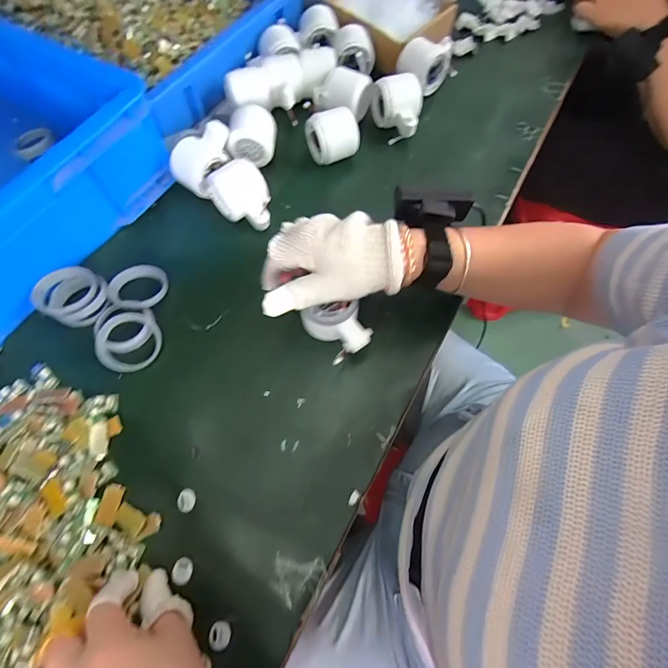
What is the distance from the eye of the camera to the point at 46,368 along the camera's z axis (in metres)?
0.38

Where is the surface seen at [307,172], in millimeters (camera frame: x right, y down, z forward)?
(-36, -221, 497)

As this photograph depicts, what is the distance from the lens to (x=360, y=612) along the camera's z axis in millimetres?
417

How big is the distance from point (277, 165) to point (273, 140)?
30mm

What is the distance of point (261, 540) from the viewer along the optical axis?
31.9cm

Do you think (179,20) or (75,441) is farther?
(179,20)

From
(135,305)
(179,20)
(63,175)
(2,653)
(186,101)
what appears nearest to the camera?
(2,653)

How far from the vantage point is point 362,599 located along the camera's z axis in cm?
42.3

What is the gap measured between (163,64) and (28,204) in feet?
1.05

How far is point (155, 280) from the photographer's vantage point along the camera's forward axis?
1.378 ft

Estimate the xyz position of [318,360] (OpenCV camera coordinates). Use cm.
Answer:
(-1.7, 2.8, 38.2)

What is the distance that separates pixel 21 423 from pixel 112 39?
1.869ft

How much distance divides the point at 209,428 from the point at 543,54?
0.80 meters

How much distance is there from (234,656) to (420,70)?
0.70 metres

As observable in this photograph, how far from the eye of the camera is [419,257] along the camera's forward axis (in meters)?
0.32

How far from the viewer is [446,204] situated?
0.34 m

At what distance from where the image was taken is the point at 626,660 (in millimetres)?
161

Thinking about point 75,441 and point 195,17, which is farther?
point 195,17

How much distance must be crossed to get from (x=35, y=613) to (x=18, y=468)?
11.9 cm

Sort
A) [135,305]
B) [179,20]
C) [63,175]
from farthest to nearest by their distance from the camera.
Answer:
1. [179,20]
2. [135,305]
3. [63,175]

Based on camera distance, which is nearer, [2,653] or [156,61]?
[2,653]

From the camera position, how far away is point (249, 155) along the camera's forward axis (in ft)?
1.57

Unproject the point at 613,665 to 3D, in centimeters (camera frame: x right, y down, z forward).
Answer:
(12.6, 14.9, 16.3)
